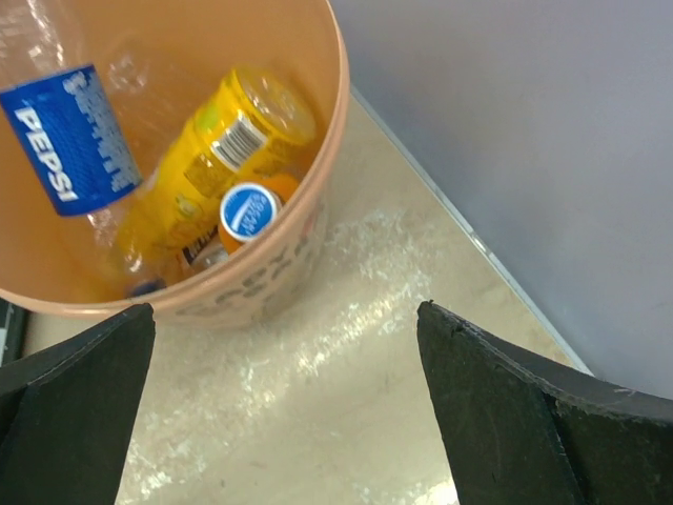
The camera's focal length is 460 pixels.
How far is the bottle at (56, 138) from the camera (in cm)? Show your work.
Physical size ≈ 5.4 cm
Opposite edges: (27, 155), (112, 109)
Size in the image = √((112 - 27)² + (155 - 109)²) = 97 px
Depth = focal length × physical size / size in the image = 460 × 5.4 / 97 = 25.6 cm
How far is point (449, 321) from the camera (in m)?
0.131
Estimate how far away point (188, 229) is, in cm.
33.0
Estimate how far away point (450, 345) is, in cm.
12.5
